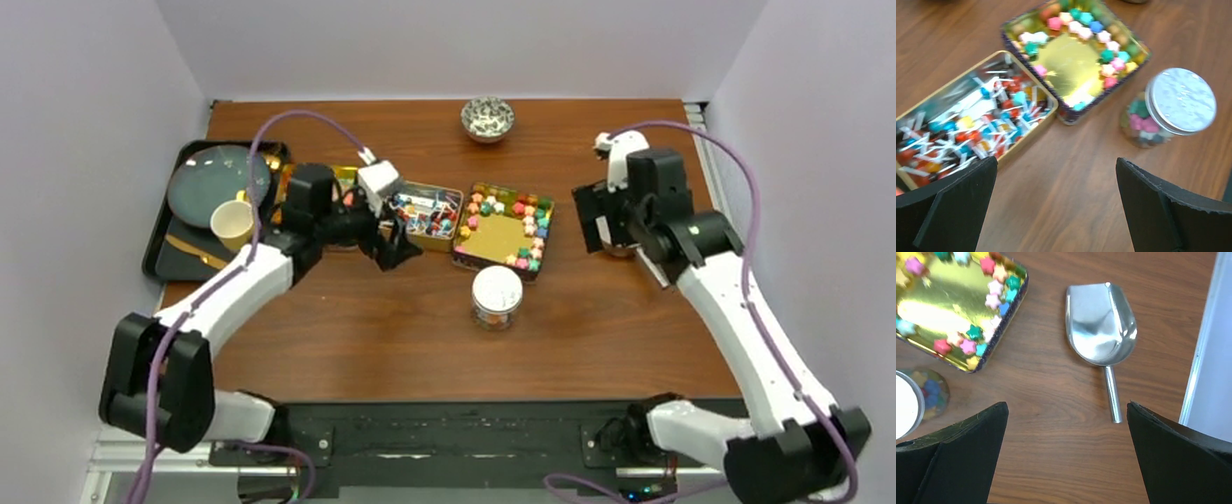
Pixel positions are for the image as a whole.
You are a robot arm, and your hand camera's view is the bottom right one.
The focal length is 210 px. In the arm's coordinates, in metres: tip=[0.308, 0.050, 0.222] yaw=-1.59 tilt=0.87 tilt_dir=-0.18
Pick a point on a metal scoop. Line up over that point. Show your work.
Metal scoop: at (1101, 331)
Where the gripper would land: (1043, 388)
Offset right in the image ≈ 0.097 m
Offset up in the image ≈ 0.100 m
Image right, in the arm's axes = (cos(yaw), sin(yaw)) = (cos(-1.59), sin(-1.59)) = (-0.019, -1.000)
Image up, in the arm's axes = (-sin(yaw), cos(yaw)) = (1.000, -0.019)
Move = offset right × image right + offset up × image up = 0.097 × (-0.019, -1.000) + 0.100 × (1.000, -0.019) = (0.098, -0.099) m
Target = tip + move = (0.308, 0.050) + (0.098, -0.099) = (0.406, -0.049) m
Distance to move = √(0.098² + (-0.099)²) = 0.139 m
Lined up before the move (within 0.02 m)? 0.139 ≥ 0.02, so no
